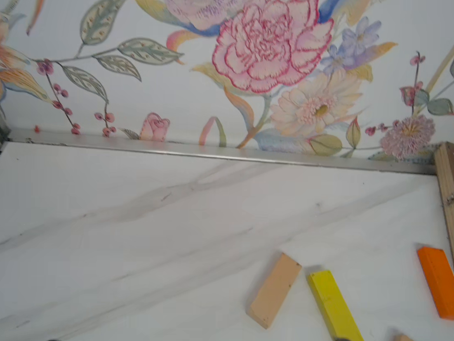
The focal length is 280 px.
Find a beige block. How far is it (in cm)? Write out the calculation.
Pixel: (275, 296)
Edge pixels: (257, 321), (292, 259)
Apparent span = sqrt((292 - 257)^2 + (321 - 259)^2) = 71 px
Physical span: about 8.9 cm
Depth = focal length * physical span / apparent span = 280 * 8.9 / 71 = 35.1 cm
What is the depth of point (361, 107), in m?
0.455
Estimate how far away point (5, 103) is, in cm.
45.6
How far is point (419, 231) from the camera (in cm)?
41.9
